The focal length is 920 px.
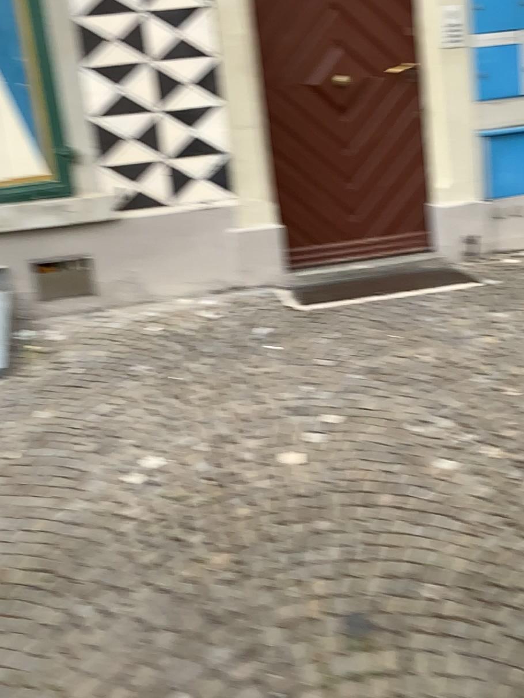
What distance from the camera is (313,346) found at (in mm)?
4448

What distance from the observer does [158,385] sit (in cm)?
427

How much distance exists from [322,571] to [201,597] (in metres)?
0.35

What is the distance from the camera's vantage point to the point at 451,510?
9.43 ft

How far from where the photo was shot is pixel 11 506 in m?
3.35

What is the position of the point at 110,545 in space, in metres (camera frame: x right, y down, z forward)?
(-0.48, 0.62, 2.99)

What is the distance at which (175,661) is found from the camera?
240 centimetres

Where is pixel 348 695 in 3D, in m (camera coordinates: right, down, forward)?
(0.20, 0.82, 2.19)

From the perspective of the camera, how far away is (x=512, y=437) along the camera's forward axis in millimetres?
3277

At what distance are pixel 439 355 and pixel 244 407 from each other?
0.93m

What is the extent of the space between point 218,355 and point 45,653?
219 centimetres

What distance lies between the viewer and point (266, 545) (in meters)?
2.85

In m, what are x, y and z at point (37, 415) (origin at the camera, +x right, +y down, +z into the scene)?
(-0.98, 0.29, 4.13)

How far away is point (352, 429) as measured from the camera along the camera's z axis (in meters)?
3.52

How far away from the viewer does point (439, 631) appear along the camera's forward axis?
2354 millimetres
